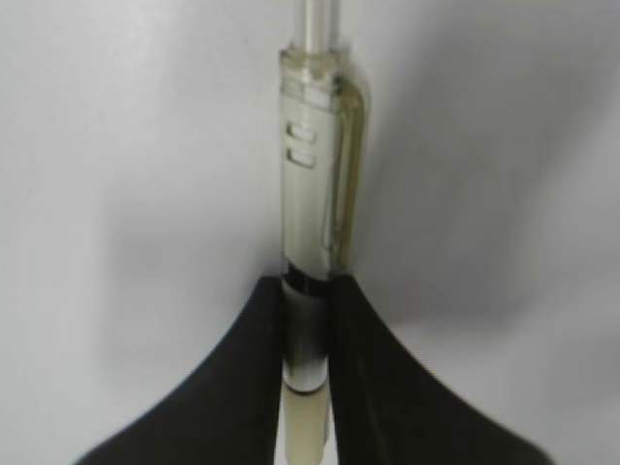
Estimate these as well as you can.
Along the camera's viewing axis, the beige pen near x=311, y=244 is 3.8 inches out.
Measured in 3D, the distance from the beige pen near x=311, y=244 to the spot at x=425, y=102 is 1.4 inches.
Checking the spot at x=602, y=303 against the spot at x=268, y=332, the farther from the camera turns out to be the spot at x=602, y=303.
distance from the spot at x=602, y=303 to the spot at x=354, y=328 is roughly 2.5 inches
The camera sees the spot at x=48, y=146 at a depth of 3.7 inches.
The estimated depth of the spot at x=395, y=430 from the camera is 2.5 inches.
